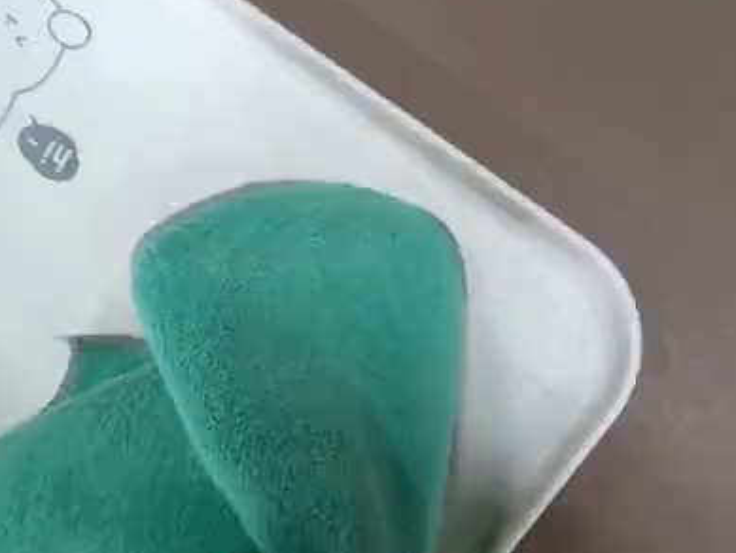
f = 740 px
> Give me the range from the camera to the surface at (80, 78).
265 mm
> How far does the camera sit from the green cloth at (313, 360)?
167 mm
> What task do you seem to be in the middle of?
Handling or folding a cloth
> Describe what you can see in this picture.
A soft green cloth lies partly folded over on a white surface with a raised rim, rounded corner and a grey line drawing, set against a plain brown background.
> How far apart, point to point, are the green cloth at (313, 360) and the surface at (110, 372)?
89 mm
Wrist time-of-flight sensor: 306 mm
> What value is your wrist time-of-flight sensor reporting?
My wrist time-of-flight sensor is reporting 306 mm.
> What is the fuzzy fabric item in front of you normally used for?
It is normally used for wiping, drying or cleaning surfaces.
